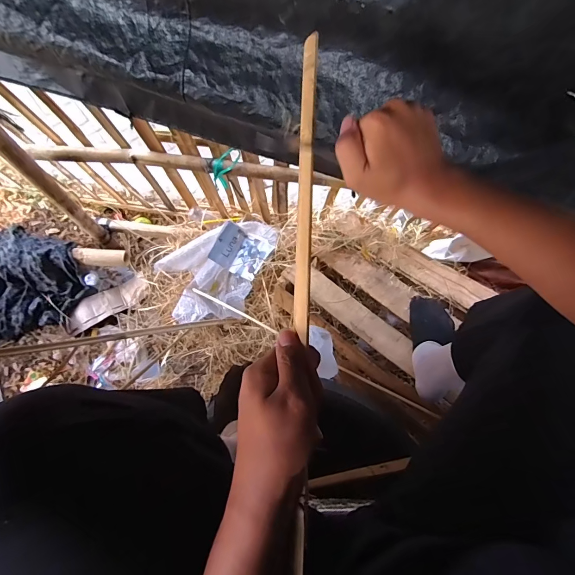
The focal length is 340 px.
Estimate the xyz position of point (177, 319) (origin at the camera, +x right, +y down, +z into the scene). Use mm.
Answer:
(-359, 103, 1102)

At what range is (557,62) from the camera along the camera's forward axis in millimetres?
381

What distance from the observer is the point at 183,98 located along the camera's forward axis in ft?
1.768

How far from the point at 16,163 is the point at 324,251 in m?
0.786

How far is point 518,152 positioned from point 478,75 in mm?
118

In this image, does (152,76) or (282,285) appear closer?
(152,76)

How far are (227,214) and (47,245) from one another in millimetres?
592

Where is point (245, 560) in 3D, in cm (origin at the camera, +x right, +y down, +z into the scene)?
(-2.8, 18.2, 22.6)

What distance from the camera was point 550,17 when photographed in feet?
1.121

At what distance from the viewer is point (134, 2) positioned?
0.469 metres

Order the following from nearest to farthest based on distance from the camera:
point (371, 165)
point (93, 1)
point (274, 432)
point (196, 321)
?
point (274, 432) < point (371, 165) < point (93, 1) < point (196, 321)

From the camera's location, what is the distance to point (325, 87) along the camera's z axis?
486mm

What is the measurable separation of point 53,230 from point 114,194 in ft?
0.892

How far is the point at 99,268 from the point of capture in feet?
3.935

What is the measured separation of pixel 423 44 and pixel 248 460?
0.492 m

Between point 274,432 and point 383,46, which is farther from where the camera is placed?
point 383,46

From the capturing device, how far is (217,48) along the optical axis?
0.487 meters

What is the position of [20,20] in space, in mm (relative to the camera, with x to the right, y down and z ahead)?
(-398, -398, 506)

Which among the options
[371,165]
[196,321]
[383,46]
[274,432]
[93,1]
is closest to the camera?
[274,432]

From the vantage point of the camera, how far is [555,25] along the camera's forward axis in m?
0.348

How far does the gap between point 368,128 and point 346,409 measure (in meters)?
0.581

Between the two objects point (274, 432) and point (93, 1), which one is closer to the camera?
point (274, 432)

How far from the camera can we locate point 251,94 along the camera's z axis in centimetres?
50.6
